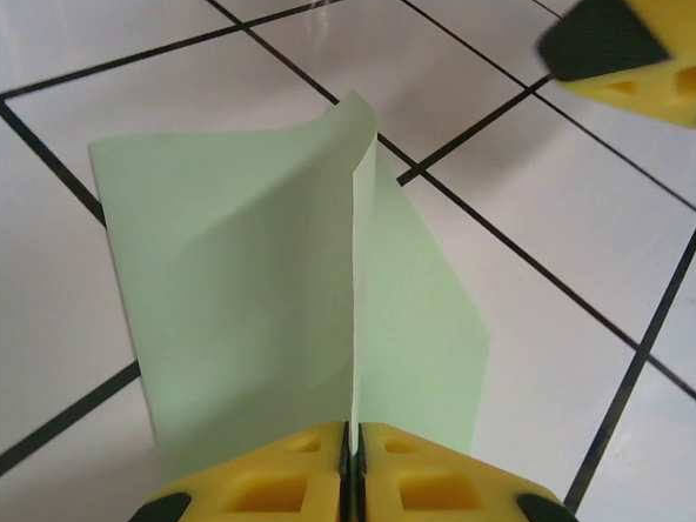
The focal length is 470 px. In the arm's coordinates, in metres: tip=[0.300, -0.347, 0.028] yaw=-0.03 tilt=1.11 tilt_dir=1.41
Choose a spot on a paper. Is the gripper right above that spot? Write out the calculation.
Paper: at (293, 294)
Where the gripper would land: (331, 467)
Error right in the picture: about -0.013 m
Error up in the picture: about 0.045 m
Picture right, in the arm's axes = (cos(yaw), sin(yaw)) = (cos(-0.03), sin(-0.03)) = (1.000, -0.030)
Picture up, in the arm's axes = (-sin(yaw), cos(yaw)) = (0.030, 1.000)
Move = error right * picture right + error up * picture up = -0.013 * (1.000, -0.030) + 0.045 * (0.030, 1.000) = (-0.012, 0.045) m
Target = tip + move = (0.300, -0.347) + (-0.012, 0.045) = (0.288, -0.302) m
Distance to move = sqrt((-0.012)^2 + 0.045^2) = 0.047 m
Lined up (within 0.02 m)? 0.047 >= 0.02, so no
